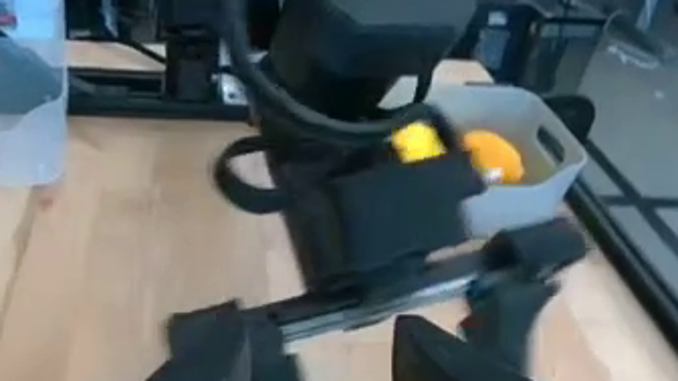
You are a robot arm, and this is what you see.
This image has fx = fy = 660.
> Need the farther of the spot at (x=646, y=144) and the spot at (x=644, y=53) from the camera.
spot at (x=644, y=53)
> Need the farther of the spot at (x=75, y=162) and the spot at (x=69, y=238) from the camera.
spot at (x=75, y=162)
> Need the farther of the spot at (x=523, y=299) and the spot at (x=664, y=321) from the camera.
spot at (x=664, y=321)
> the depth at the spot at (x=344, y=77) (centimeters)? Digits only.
24.5
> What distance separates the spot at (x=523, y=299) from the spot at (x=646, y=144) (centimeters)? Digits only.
270.6
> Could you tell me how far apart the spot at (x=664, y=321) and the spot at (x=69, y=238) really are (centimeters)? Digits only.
46.9
